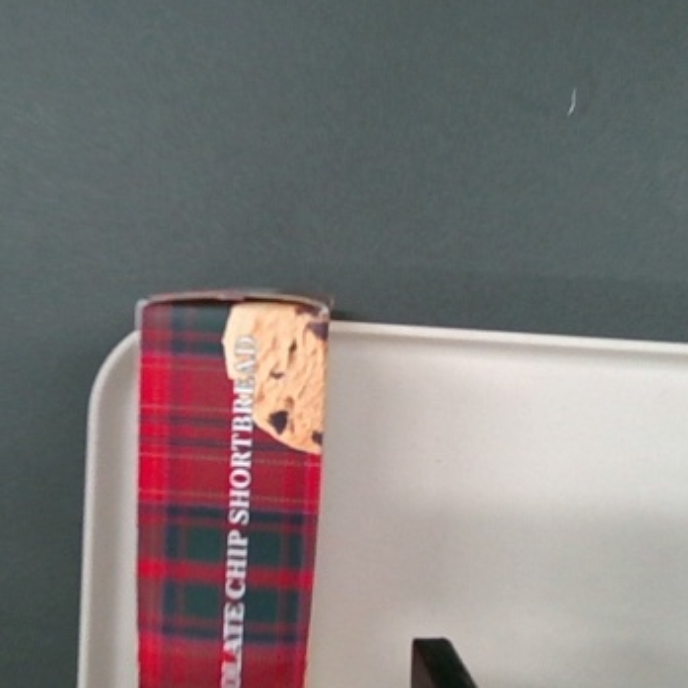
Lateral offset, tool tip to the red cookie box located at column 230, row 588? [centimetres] right: 1.0
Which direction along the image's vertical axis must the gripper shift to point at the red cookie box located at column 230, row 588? up
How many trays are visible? One tray
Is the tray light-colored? Yes, the tray is a light off-white color.
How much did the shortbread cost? I can't tell the shortbread's price from the photo.
